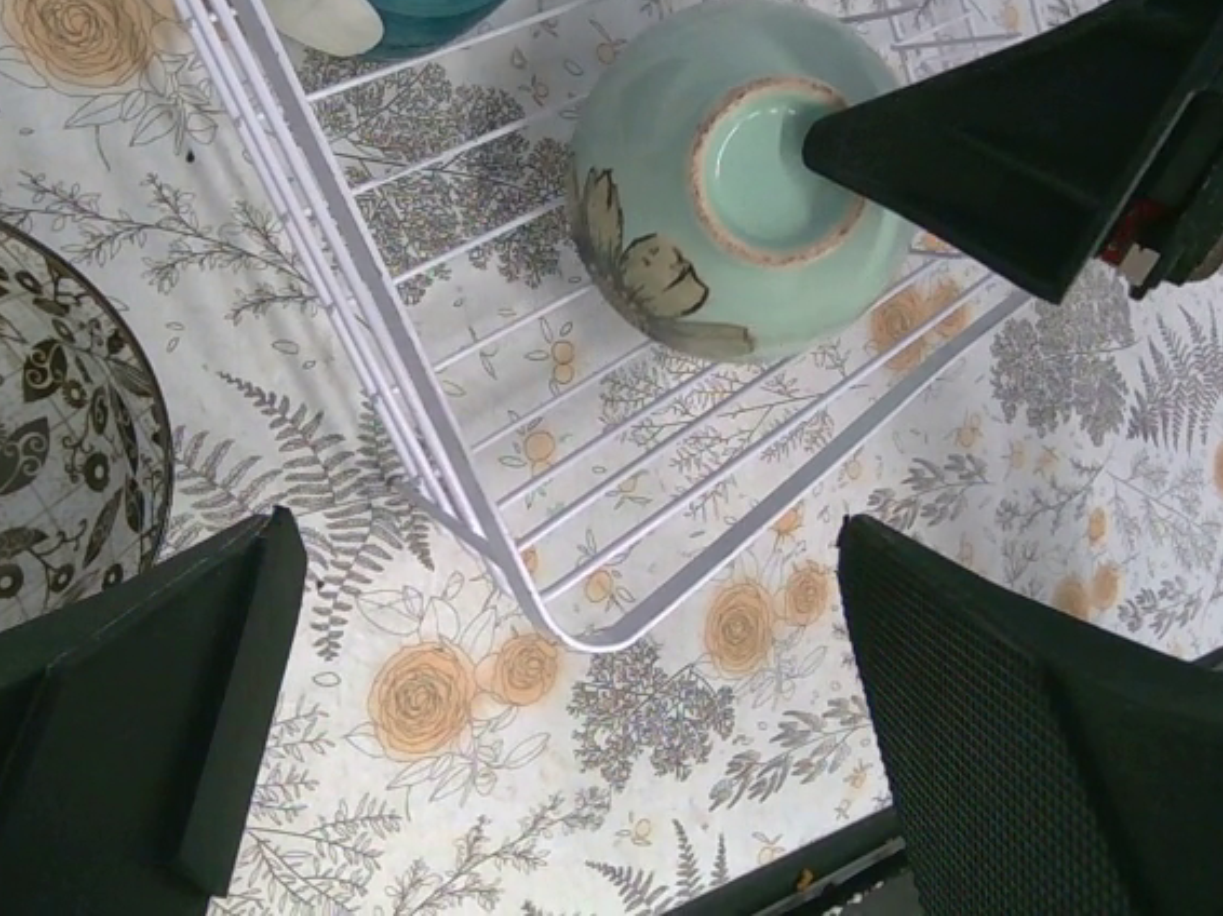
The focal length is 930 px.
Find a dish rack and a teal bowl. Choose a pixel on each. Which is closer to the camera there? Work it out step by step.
Dish rack: pixel (938, 39), depth ≈ 47.9 cm
Teal bowl: pixel (742, 256), depth ≈ 26.1 cm
Depths: 26.1 < 47.9
Answer: teal bowl
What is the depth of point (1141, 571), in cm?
58.6
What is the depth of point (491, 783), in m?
0.336
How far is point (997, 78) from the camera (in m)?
0.219
